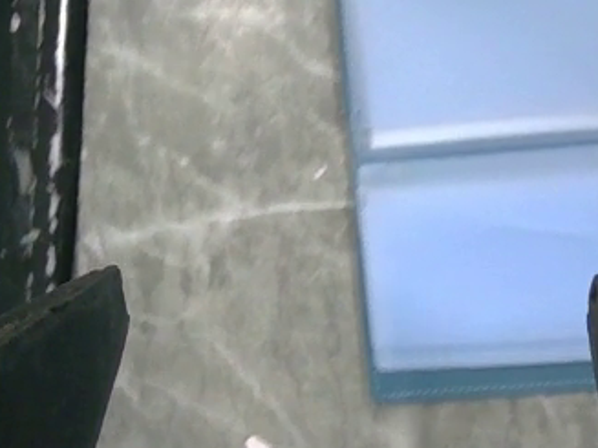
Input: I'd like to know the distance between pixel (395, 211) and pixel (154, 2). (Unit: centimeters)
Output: 11.6 cm
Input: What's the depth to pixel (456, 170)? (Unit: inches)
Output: 10.2 in
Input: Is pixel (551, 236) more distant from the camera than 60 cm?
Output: no
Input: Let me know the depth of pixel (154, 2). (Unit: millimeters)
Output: 290 mm
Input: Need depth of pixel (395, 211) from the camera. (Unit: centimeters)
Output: 26.5 cm
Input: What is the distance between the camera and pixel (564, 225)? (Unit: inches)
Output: 9.9 in
